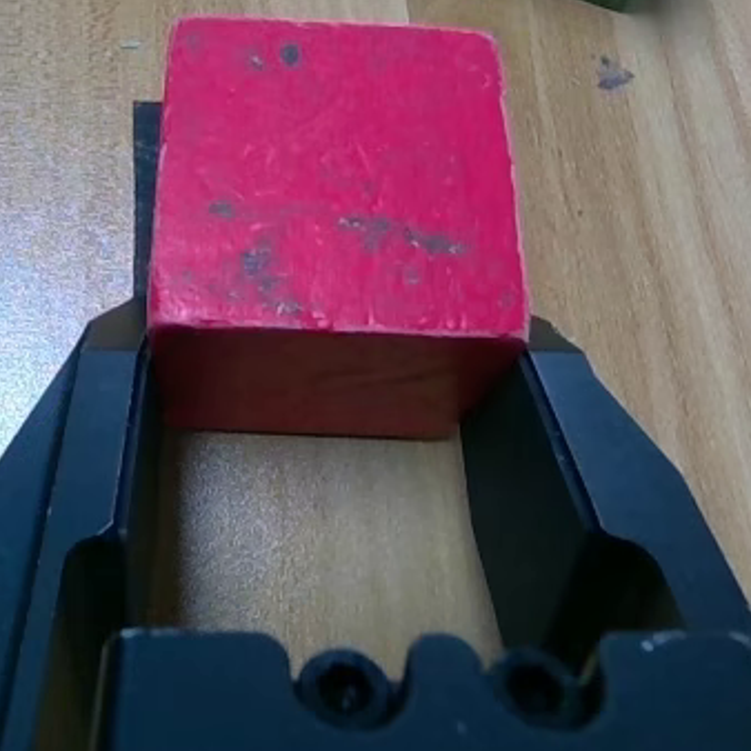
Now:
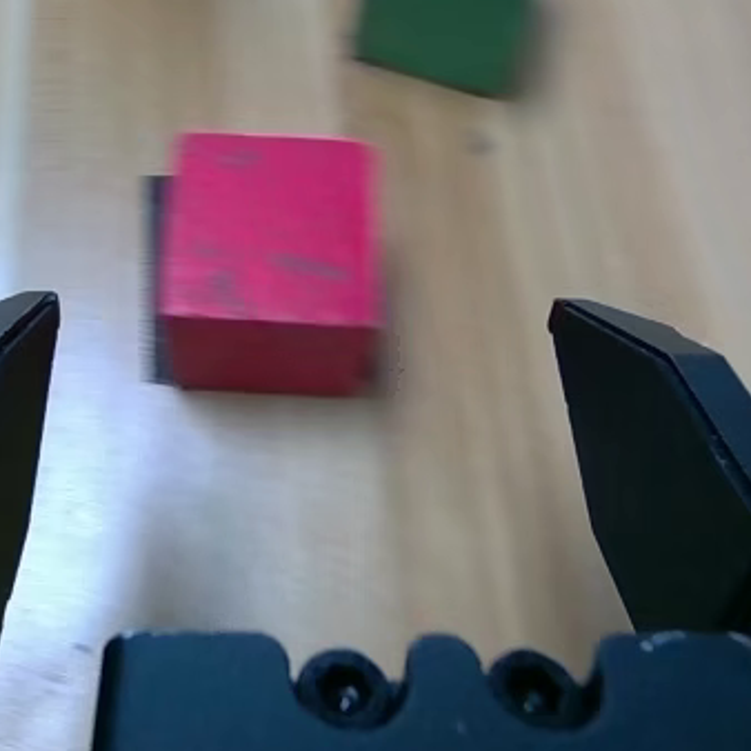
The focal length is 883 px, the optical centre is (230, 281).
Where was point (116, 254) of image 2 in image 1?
[87, 217]
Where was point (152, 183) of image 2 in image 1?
[139, 112]
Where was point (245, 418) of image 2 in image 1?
[281, 476]
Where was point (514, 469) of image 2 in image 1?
hidden
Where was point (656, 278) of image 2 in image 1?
out of view
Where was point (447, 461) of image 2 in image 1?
hidden
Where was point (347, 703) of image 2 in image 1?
on the gripper
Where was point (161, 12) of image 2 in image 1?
out of view
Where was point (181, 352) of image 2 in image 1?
[192, 386]
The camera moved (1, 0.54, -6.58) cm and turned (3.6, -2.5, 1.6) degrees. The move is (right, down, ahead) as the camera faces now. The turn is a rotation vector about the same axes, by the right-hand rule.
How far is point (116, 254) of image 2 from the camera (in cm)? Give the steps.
Match in image 1: (87, 217)
Lens distortion: small
Without the rotation = (87, 217) rotated by (-3.6, 2.5, -1.6) degrees = (126, 276)
Parallax in y = 276 - 254 = 22 px
Pixels from centre = 276 - 281 = -5 px
Depth = (focal length * move down - pixels from centre * move ahead) / parallax = (883 * 0.54 - (-5) * (-6.58)) / 22 = (476.82 - 32.9) / 22 = 443.92 / 22 = 20.2 cm
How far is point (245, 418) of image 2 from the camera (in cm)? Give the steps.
Match in image 1: (281, 476)
Lens distortion: small
Without the rotation = (281, 476) rotated by (-3.6, 2.5, -1.6) degrees = (327, 534)
Parallax in y = 534 - 418 = 116 px
Pixels from centre = 534 - 281 = 253 px
Depth = (focal length * move down - pixels from centre * move ahead) / parallax = (883 * 0.54 - 253 * (-6.58)) / 116 = (476.82 - (-1664.74)) / 116 = 2141.56 / 116 = 18.5 cm
